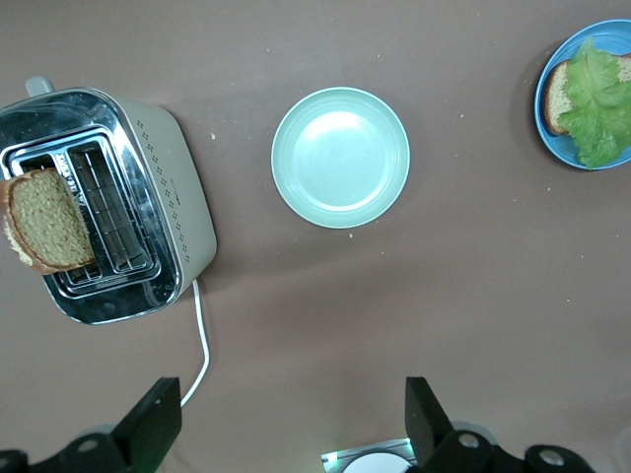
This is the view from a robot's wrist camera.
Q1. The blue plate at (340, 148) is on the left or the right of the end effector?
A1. Right.

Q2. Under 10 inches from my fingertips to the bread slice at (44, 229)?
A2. No.

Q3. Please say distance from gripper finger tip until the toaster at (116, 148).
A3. ~13.2 inches.

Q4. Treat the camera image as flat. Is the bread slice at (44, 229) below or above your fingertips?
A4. Above.

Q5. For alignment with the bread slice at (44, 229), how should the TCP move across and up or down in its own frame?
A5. 10.5 inches left; 2.1 inches up.

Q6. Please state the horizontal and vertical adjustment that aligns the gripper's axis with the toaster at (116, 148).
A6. 7.7 inches left; 5.4 inches up.

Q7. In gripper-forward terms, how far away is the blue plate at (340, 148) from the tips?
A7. ~16.3 inches.

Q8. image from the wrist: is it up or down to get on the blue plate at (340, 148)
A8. Up.

